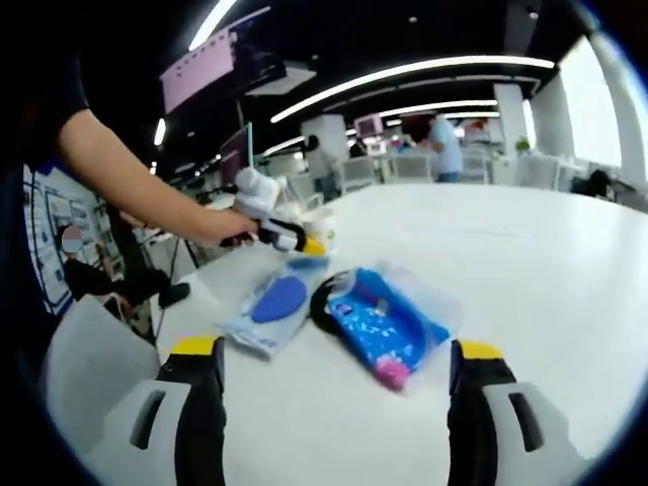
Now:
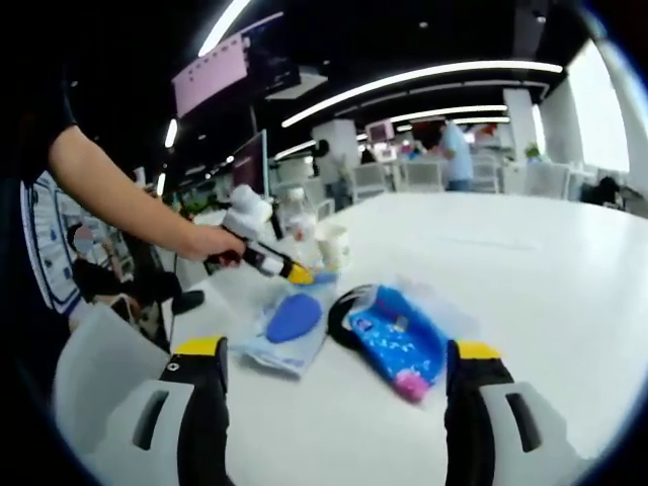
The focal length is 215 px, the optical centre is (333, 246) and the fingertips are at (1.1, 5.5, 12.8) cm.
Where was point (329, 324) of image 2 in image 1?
[311, 308]
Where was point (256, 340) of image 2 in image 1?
[240, 320]
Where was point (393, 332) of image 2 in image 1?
[373, 316]
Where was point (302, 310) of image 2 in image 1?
[289, 292]
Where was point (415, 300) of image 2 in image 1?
[396, 283]
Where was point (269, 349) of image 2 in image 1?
[249, 328]
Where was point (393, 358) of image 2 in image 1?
[373, 343]
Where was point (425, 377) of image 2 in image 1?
[407, 363]
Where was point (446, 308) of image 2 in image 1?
[428, 292]
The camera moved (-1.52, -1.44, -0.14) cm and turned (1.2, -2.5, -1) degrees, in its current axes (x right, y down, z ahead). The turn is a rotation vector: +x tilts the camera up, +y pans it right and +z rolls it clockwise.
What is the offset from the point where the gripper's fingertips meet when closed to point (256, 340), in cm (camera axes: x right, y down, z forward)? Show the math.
Same point in image 1: (240, 320)
Lens distortion: too large to triangulate
Depth by eye ~ 26.3 cm
Right of the camera ~ -10.6 cm
Down from the camera ~ 13.0 cm
From the fingertips = (right, down, depth) - fingertips = (-10.6, 13.0, 26.3) - (1.1, 5.5, 12.8) = (-11.7, 7.5, 13.5) cm
Between the fingers? no
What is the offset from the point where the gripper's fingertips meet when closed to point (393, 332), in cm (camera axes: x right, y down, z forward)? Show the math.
Same point in image 1: (373, 316)
Lens distortion: too large to triangulate
Depth by eye ~ 21.8 cm
Right of the camera ~ 6.6 cm
Down from the camera ~ 9.5 cm
From the fingertips = (right, down, depth) - fingertips = (6.6, 9.5, 21.8) - (1.1, 5.5, 12.8) = (5.5, 4.0, 9.0) cm
Between the fingers? no
